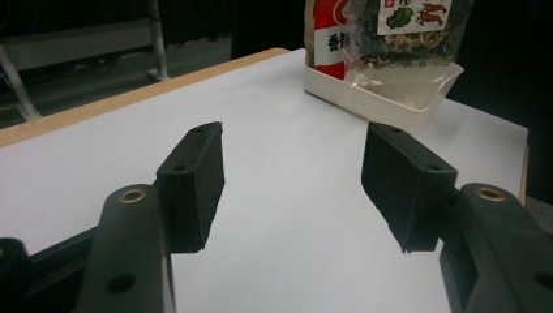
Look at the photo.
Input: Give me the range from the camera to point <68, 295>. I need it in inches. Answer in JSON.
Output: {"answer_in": 2.5}
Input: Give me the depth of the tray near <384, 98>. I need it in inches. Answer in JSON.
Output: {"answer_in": 16.6}
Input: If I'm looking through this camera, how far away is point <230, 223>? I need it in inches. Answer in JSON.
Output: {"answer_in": 10.9}
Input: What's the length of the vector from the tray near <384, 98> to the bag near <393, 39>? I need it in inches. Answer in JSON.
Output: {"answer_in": 3.8}
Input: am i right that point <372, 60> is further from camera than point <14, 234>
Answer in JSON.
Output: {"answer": true}
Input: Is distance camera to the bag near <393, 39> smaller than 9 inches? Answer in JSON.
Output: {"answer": false}
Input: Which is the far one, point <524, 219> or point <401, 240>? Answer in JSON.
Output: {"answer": "point <401, 240>"}
